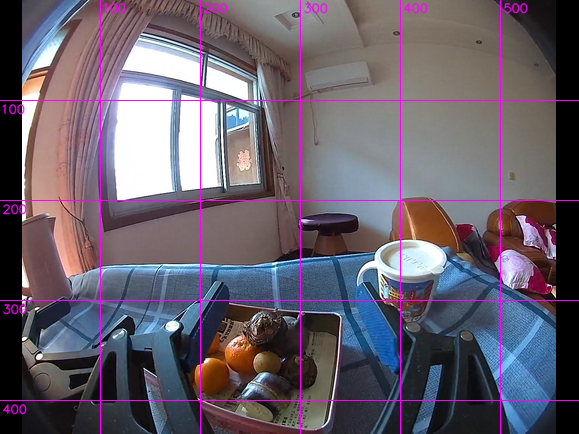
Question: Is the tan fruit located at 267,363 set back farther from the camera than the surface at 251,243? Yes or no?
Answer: no

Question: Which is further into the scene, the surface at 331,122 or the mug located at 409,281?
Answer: the surface at 331,122

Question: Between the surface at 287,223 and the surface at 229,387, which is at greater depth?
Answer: the surface at 287,223

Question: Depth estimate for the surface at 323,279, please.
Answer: about 32 centimeters

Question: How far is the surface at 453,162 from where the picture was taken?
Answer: about 168 centimeters

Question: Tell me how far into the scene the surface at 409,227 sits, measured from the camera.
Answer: about 103 centimeters

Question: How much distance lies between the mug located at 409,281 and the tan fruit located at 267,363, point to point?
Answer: about 17 centimeters

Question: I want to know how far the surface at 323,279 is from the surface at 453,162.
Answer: about 238 centimeters

